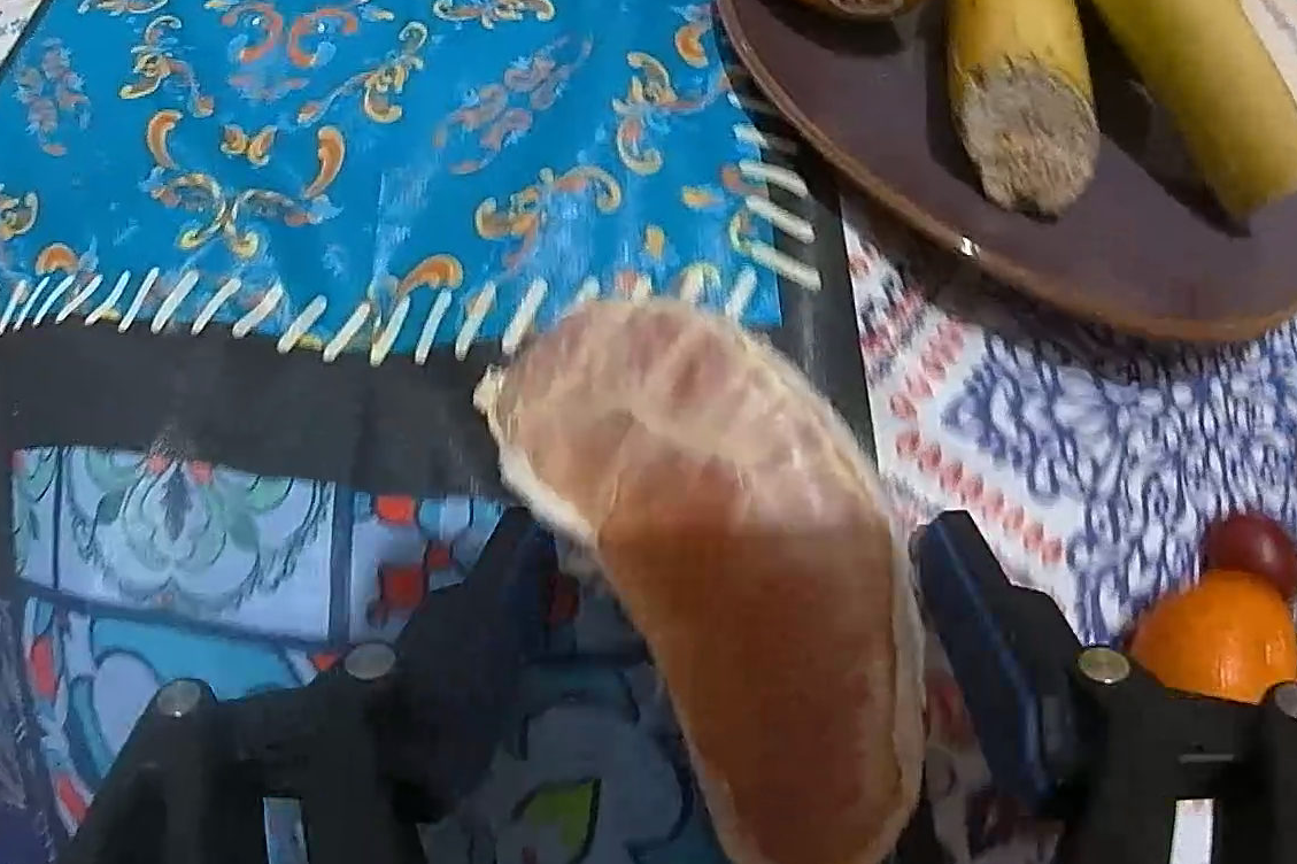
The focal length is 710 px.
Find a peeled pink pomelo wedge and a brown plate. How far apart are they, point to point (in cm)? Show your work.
Peeled pink pomelo wedge: at (656, 434), depth ~ 10.8 cm
Brown plate: at (1147, 259), depth ~ 15.0 cm
Gap in the image plane ~ 11.6 cm
Depth gap = 15.0 - 10.8 = 4.2 cm
Distance = sqrt(gap in the image plane**2 + depth gap**2) = sqrt(11.6**2 + 4.2**2) = 12.3 cm
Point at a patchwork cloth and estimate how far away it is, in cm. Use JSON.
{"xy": [369, 71], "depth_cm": 14.2}
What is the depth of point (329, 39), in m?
0.142
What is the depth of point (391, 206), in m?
0.133
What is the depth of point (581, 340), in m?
0.116
